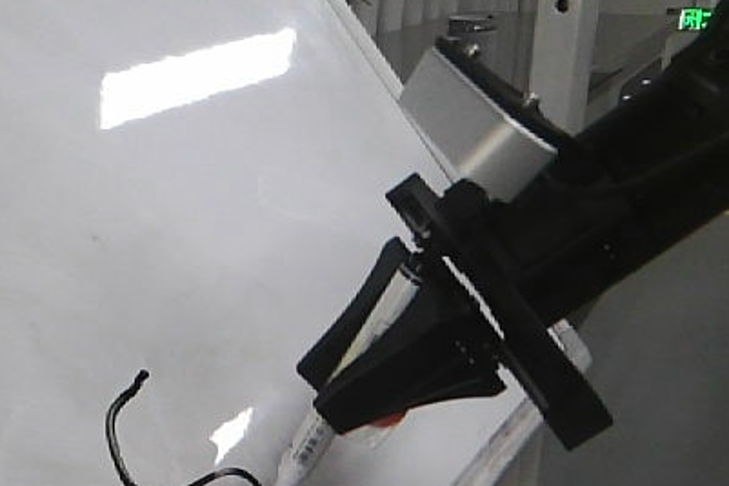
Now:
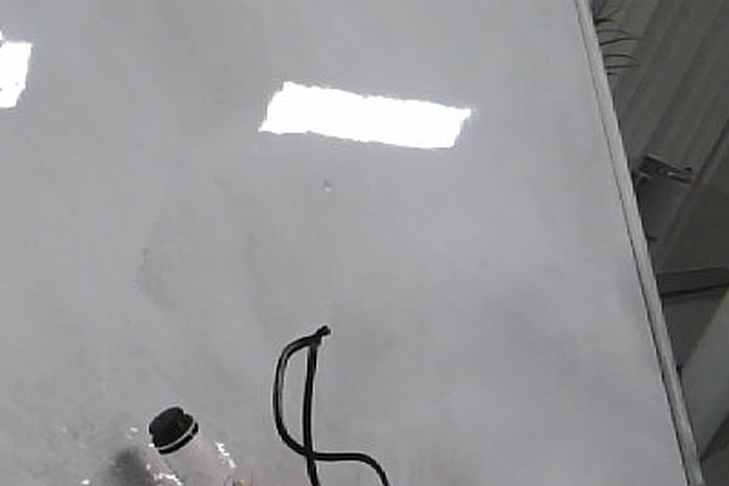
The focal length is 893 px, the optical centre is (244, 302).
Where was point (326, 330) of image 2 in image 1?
[144, 374]
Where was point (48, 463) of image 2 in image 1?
out of view
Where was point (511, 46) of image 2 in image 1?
[235, 17]
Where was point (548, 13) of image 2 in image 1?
out of view
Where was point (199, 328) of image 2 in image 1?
[11, 437]
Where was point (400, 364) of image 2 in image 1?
[231, 368]
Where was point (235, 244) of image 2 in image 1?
[19, 341]
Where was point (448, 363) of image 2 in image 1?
[278, 343]
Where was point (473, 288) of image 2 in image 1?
[279, 262]
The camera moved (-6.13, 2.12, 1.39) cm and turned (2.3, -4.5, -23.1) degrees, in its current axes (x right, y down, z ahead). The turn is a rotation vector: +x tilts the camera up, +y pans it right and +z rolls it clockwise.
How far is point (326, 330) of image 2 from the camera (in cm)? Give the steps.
Same point in image 1: (144, 374)
Lens distortion: small
Without the rotation = (144, 374) rotated by (-2.3, 4.5, 23.1) degrees = (185, 378)
Shift in x = 185 - 326 = -141 px
Pixels from centre = 185 - 244 = -59 px
Depth = (focal length * move right - pixels from centre * move ahead) / shift = (893 * (-6.13) - (-59) * 1.39) / (-141) = (-5474.09 - (-82.01)) / (-141) = -5392.08 / (-141) = 38.2 cm
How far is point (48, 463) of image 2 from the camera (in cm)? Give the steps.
Same point in image 1: out of view, so can't triangulate
Depth by eye ≈ 27.8 cm
